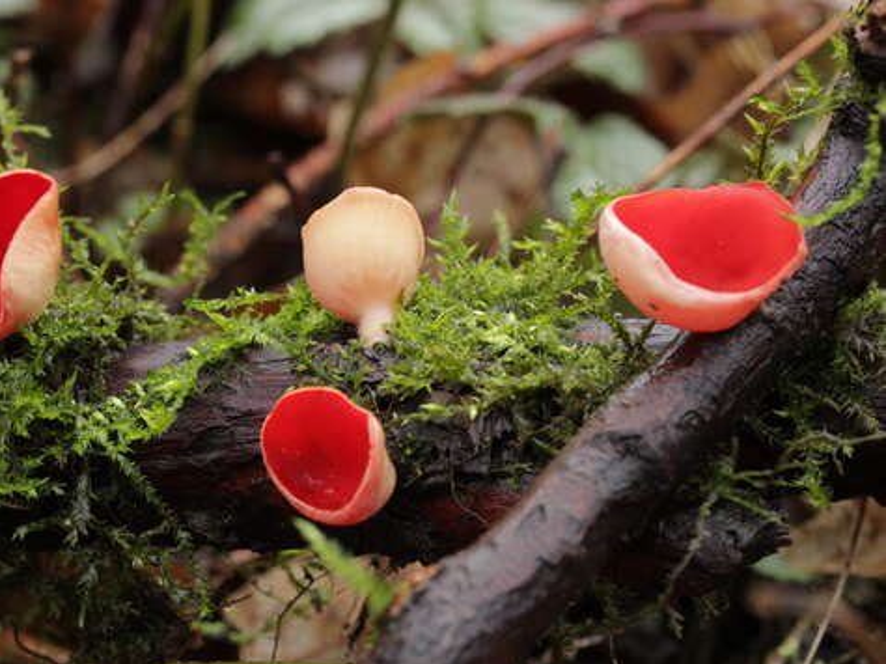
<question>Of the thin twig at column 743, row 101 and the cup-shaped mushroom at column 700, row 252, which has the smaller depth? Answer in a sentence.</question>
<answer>From the camera's viewpoint, the closer of the thin twig at column 743, row 101 and the cup-shaped mushroom at column 700, row 252 is the cup-shaped mushroom.</answer>
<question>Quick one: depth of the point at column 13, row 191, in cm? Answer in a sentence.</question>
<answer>From the lens, the point at column 13, row 191 is about 23 centimeters away.</answer>
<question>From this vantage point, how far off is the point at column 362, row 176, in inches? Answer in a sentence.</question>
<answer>The point at column 362, row 176 lies at roughly 17 inches from the camera.</answer>
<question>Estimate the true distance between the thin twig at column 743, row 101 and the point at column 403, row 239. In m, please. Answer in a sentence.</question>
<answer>Measured in 3D, the distance from the thin twig at column 743, row 101 to the point at column 403, row 239 is 0.10 meters.</answer>
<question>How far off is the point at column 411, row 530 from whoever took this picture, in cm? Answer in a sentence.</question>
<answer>The distance between the lens and the point at column 411, row 530 is 22 centimeters.</answer>
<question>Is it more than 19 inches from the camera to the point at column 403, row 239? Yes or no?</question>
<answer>No</answer>
